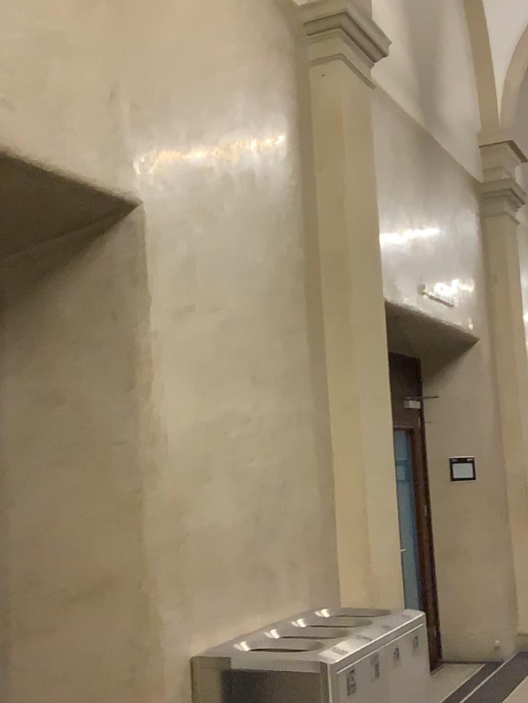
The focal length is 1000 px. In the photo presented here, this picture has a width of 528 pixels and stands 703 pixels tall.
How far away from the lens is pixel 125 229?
375 centimetres

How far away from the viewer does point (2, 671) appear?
3.68 m

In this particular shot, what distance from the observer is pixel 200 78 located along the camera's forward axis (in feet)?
14.5

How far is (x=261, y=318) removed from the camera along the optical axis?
4788 mm

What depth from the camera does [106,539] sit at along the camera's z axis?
12.0ft

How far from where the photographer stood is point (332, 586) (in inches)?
197

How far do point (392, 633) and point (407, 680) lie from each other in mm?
311

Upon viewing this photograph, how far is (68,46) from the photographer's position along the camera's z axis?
348cm

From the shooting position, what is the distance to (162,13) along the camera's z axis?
4.13 meters

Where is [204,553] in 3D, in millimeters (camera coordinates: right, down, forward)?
(-240, 822, 4074)

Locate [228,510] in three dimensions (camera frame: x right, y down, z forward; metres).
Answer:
(-0.15, 0.68, 4.28)

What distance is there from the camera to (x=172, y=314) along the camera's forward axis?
398 centimetres

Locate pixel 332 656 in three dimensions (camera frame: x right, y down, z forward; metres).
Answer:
(0.25, 1.13, 3.72)
